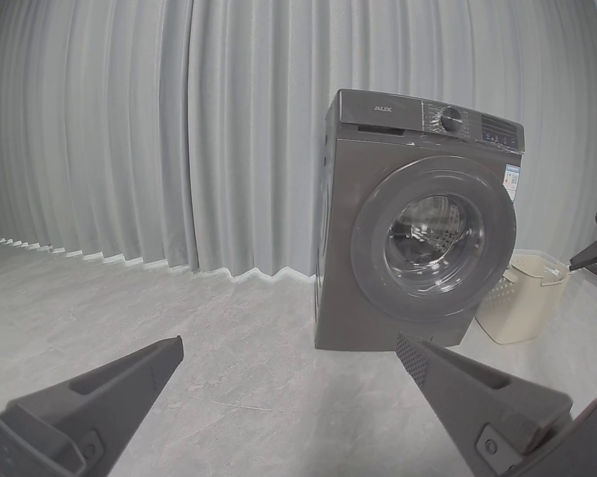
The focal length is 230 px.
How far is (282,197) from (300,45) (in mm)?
752

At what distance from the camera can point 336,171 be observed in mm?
557

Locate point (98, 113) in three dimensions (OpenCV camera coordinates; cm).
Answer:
(-116.5, -72.5, 91.8)

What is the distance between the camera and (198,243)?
118.2cm

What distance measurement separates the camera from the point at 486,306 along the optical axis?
0.866 m

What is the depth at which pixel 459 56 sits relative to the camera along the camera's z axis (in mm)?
809

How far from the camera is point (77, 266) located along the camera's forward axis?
1130 mm

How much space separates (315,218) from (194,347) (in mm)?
792

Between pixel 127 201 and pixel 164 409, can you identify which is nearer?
pixel 164 409

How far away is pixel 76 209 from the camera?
109.7cm

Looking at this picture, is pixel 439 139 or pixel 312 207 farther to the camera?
pixel 312 207

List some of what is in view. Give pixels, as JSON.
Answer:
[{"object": "machine", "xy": [416, 226]}]

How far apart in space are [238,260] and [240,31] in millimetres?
1186

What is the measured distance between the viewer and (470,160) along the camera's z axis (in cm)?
51.8

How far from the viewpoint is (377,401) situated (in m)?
0.611

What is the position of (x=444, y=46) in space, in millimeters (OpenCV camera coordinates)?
(756, -942, 793)

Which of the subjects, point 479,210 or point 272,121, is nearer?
point 479,210

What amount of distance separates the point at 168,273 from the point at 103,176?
28.99 inches
